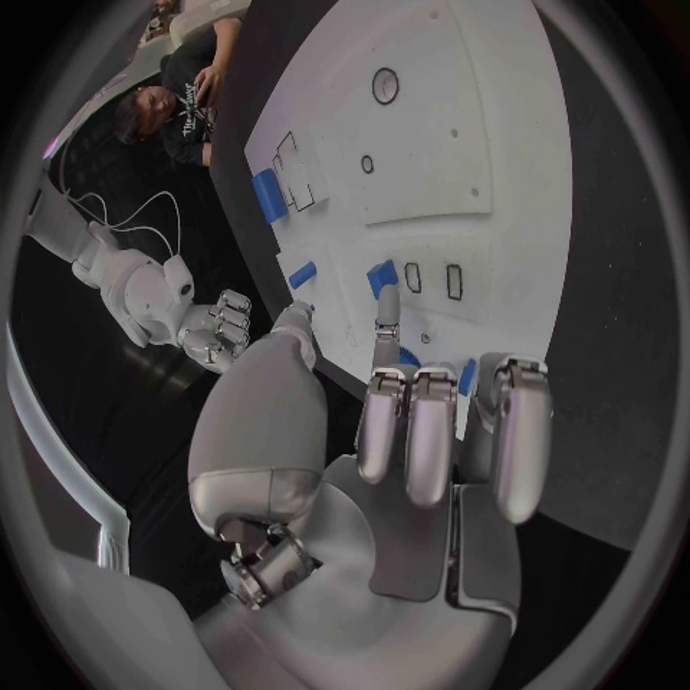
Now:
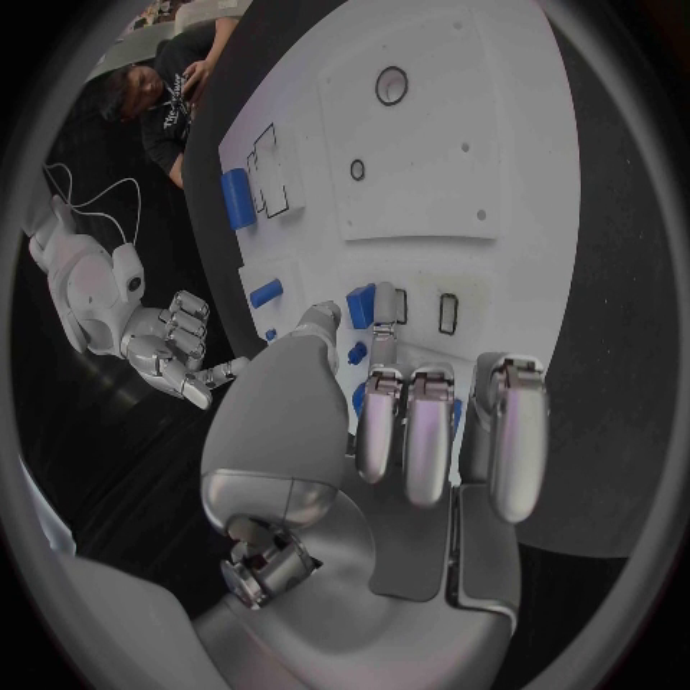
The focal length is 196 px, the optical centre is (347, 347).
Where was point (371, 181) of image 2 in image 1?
[379, 173]
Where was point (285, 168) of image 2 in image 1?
[307, 169]
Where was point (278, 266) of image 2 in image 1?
[311, 250]
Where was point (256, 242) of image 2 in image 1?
[290, 231]
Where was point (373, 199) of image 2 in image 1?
[383, 188]
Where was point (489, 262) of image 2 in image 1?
[487, 233]
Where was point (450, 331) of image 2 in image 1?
[458, 297]
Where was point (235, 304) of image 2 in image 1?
[275, 286]
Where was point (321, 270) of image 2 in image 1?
[348, 251]
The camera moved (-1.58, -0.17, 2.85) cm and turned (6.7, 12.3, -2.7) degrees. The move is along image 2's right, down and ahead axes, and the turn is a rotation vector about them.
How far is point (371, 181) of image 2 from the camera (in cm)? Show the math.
Same point in image 1: (379, 173)
Lens distortion: too large to triangulate
Depth ≈ 11.4 cm
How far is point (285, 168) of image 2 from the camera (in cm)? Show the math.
Same point in image 1: (307, 169)
Lens distortion: too large to triangulate
Depth ≈ 13.9 cm
